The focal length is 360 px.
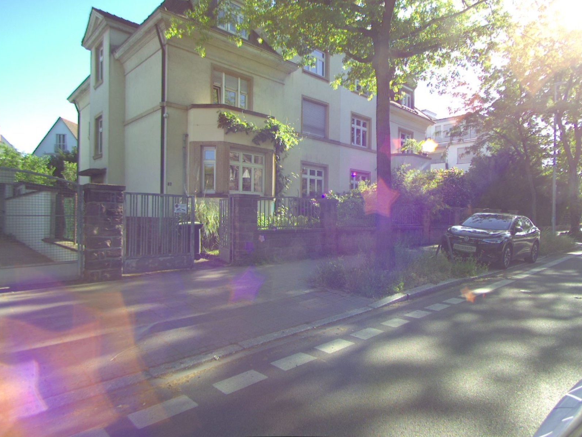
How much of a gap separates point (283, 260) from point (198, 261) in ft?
7.67

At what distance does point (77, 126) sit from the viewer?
71.2 feet

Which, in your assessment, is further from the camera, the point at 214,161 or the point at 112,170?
the point at 112,170

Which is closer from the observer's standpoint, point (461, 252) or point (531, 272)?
point (531, 272)

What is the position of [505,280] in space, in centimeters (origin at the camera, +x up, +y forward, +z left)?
(-144, 882, -520)

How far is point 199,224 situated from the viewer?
1048 centimetres

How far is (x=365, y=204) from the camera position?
12978mm

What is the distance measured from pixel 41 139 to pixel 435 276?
200 feet

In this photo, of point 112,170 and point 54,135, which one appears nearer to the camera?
point 112,170

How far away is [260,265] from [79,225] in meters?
4.08

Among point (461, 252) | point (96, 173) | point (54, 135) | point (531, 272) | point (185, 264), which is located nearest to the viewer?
point (185, 264)

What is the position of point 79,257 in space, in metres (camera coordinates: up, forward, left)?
(-0.71, 6.81, 4.02)

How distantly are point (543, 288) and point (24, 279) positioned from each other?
33.4ft

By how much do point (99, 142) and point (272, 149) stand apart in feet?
28.9

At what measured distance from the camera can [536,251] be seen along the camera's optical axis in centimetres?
1247

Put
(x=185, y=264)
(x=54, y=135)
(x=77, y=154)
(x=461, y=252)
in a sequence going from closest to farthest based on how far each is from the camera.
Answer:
(x=185, y=264) < (x=461, y=252) < (x=77, y=154) < (x=54, y=135)

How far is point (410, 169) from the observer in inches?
908

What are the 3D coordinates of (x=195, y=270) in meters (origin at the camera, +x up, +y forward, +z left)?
(-1.13, 8.24, 2.18)

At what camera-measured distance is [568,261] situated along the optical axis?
12363mm

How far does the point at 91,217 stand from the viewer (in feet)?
22.4

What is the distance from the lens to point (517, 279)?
8.74m

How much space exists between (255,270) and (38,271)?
4233 millimetres

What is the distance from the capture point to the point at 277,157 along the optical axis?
1622 cm
